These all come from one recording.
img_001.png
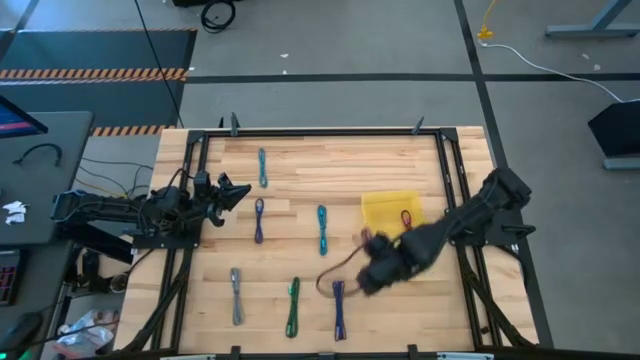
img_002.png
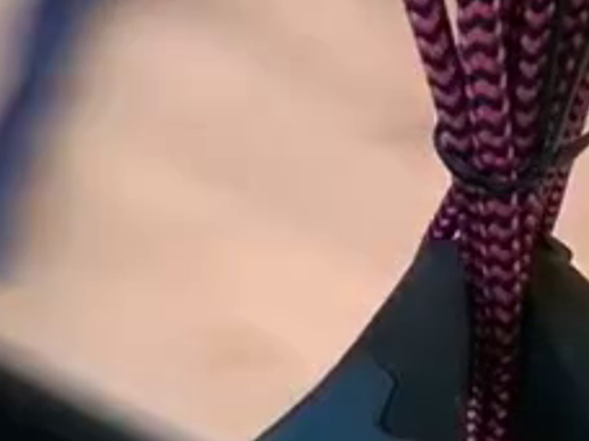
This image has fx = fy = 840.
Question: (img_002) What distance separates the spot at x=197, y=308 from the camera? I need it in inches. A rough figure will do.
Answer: 11 inches

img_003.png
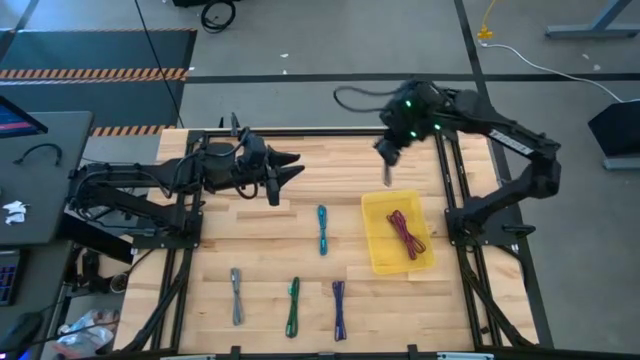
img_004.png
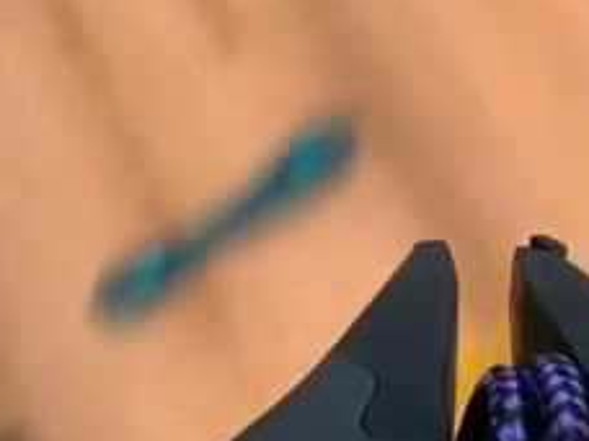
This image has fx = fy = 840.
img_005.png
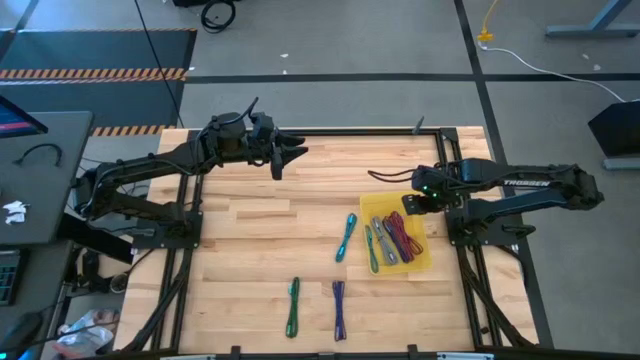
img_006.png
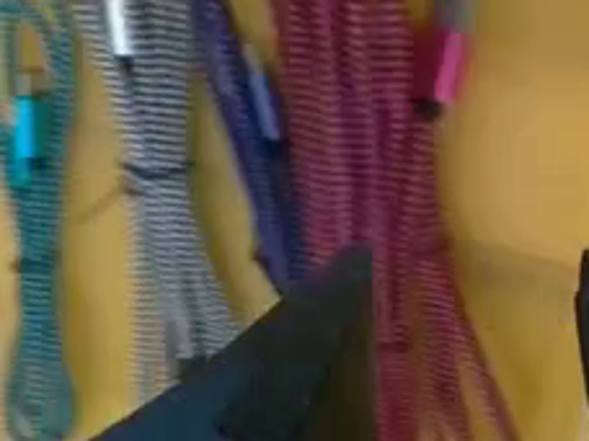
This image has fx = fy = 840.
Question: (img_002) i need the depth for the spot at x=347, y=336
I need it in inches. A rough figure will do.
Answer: 11 inches

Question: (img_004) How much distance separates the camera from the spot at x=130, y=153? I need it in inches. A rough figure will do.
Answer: 19 inches

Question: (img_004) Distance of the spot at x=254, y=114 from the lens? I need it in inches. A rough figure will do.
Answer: 18 inches

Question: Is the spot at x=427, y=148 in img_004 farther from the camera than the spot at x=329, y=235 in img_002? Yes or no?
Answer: Yes

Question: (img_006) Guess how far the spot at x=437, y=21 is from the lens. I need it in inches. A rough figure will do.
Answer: 7 inches

